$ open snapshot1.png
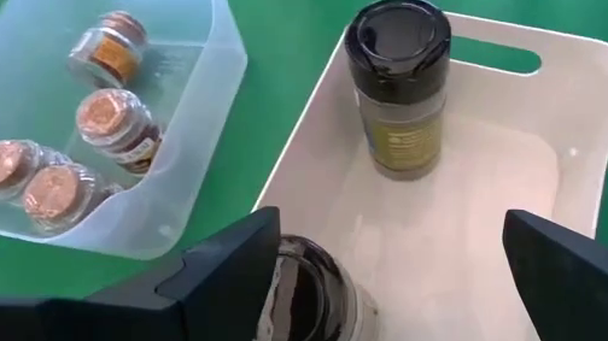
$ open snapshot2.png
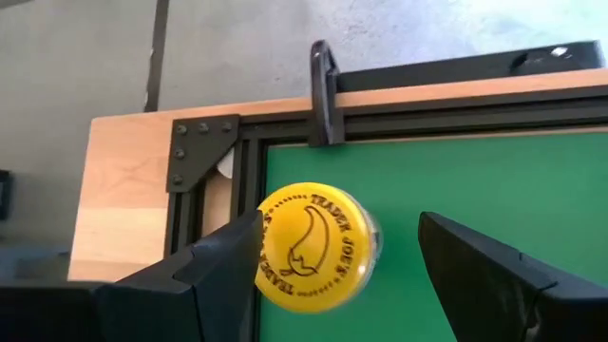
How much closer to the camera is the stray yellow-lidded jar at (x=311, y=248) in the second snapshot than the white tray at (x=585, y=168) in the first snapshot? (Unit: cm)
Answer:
8.6 cm.
